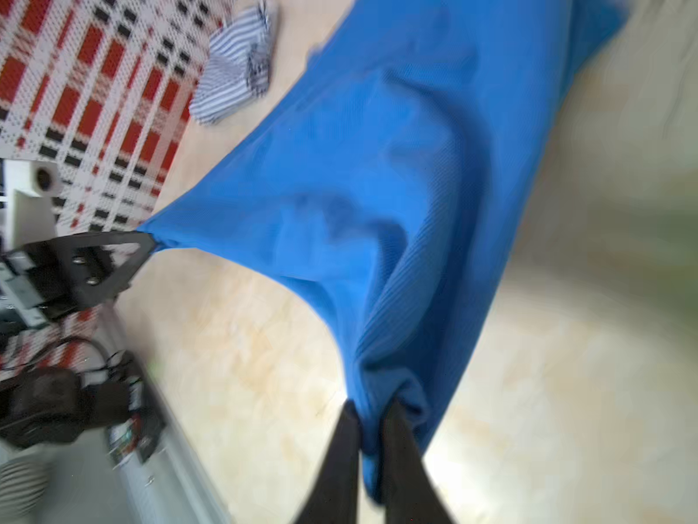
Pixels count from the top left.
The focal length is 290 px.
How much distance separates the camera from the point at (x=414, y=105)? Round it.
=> About 22 centimetres.
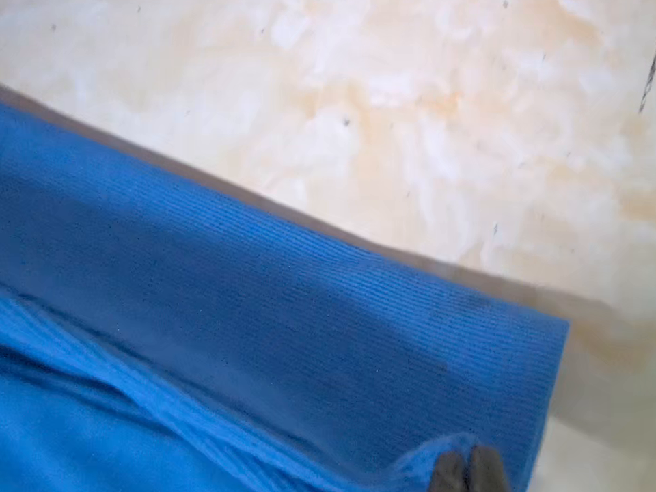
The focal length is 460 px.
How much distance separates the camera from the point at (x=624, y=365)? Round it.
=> About 14 centimetres.
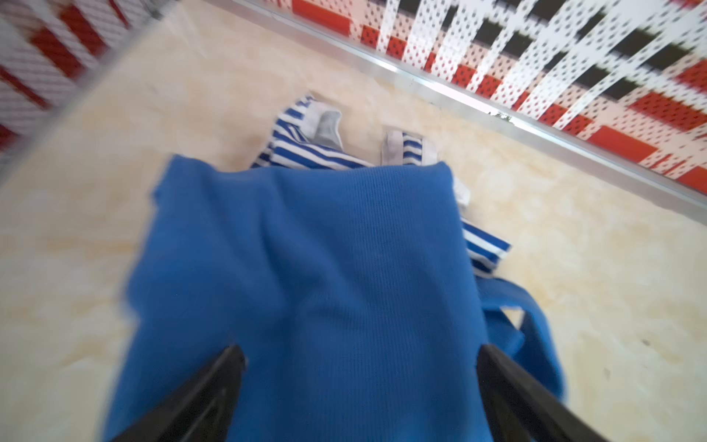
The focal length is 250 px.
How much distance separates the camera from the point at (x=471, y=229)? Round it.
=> About 16 centimetres.
